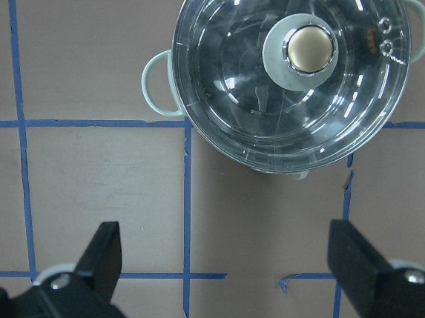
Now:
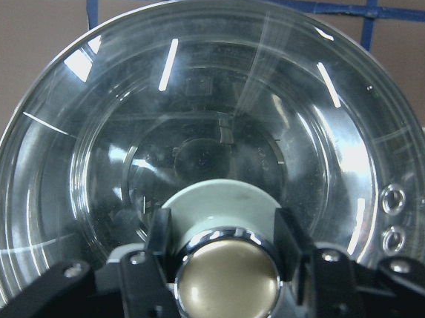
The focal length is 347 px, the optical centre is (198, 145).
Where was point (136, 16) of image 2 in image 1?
out of view
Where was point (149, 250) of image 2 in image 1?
on the gripper
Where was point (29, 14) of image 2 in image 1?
out of view
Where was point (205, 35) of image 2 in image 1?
out of view
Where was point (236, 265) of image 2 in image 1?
[312, 38]
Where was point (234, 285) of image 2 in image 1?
[312, 47]
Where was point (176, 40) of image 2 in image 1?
out of view
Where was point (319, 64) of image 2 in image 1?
out of view
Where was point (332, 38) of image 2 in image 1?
out of view
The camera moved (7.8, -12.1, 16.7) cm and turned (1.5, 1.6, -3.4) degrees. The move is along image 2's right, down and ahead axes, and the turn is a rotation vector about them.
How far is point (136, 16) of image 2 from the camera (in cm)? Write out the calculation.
Match in image 1: out of view, so can't triangulate
Depth by eye ≈ 19.0 cm
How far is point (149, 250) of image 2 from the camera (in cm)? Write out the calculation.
Match in image 1: it moves with the camera, so can't triangulate
Depth by eye ≈ 11.8 cm
